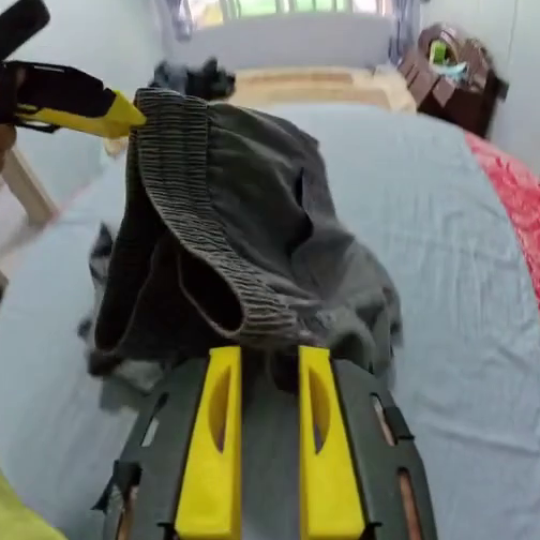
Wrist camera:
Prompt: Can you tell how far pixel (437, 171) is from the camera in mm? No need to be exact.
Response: 1020 mm

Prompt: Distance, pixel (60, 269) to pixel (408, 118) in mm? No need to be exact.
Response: 1657 mm

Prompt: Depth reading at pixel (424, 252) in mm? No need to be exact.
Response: 735 mm

